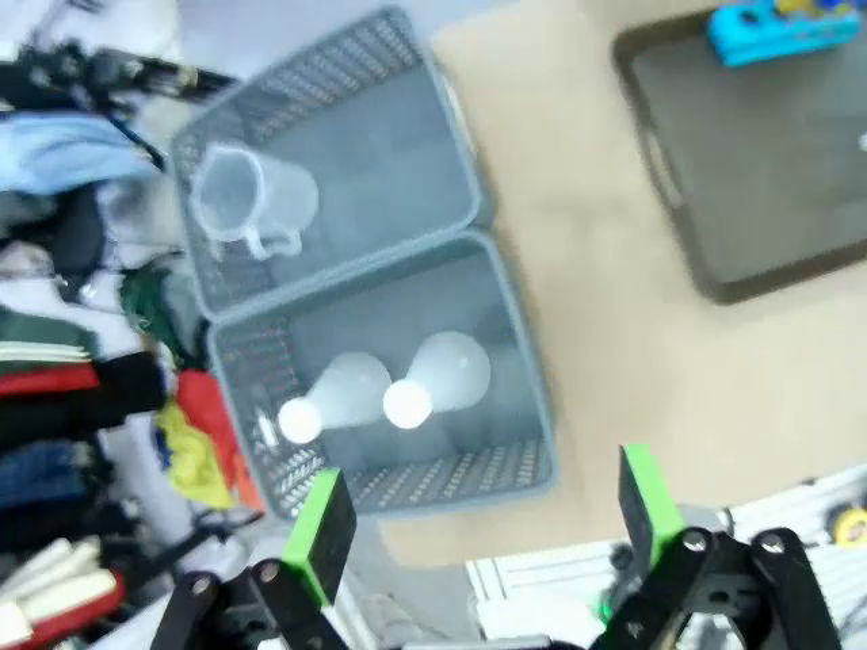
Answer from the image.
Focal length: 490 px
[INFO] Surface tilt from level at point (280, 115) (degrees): 88
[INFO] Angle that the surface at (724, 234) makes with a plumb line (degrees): 90
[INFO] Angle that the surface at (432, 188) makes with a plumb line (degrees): 89
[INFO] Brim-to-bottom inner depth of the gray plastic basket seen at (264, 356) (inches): 4.7
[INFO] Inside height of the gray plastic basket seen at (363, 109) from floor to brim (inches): 4.7
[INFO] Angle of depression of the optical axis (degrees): 70
